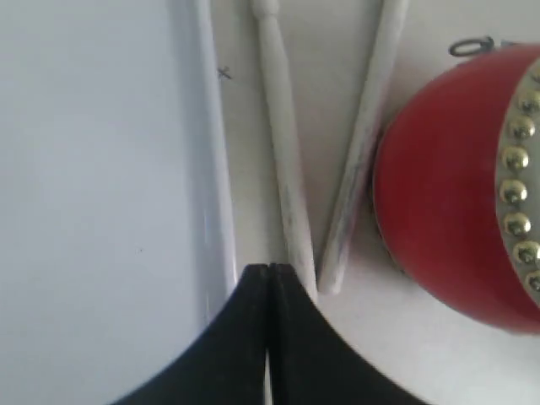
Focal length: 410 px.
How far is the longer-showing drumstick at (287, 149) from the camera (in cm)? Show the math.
Physical span ≈ 1.3 cm
Edges: (274, 151), (298, 148)
Apparent span = √((298 - 274)² + (151 - 148)²) = 24 px
Distance from the camera = focal length · physical span / apparent span = 410 · 1.3 / 24 = 22.2 cm
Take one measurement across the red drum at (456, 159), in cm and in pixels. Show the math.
Physical span ≈ 12.3 cm
Edges: (456, 67), (456, 310)
Apparent span = 310 - 67 = 243 px
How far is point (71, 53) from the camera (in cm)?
19.6
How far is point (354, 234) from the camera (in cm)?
24.5
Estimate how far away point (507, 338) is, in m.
0.281
